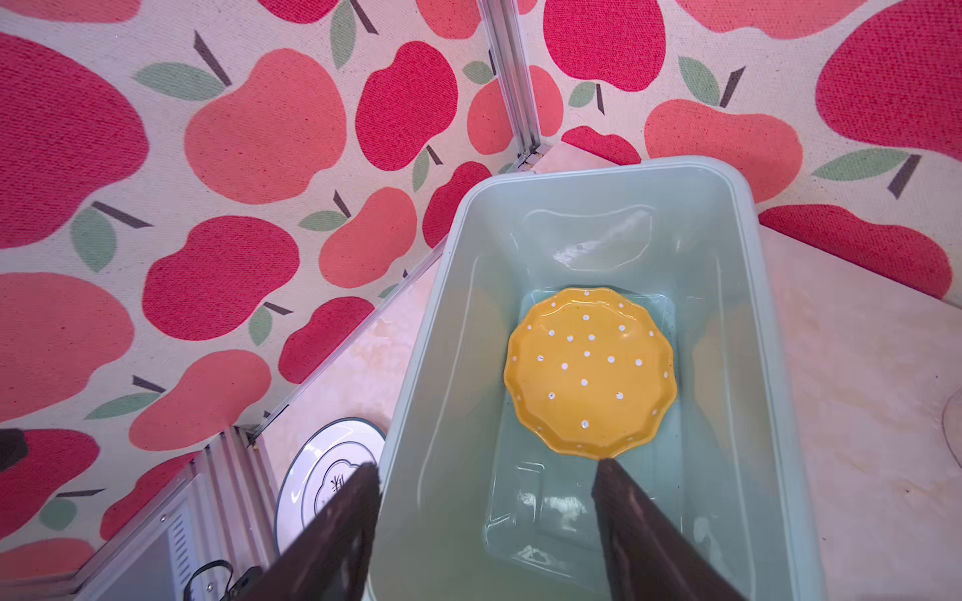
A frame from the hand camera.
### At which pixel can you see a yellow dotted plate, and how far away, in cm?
(x=590, y=372), 40.3cm

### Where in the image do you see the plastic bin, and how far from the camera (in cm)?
(x=416, y=364), 27.7cm

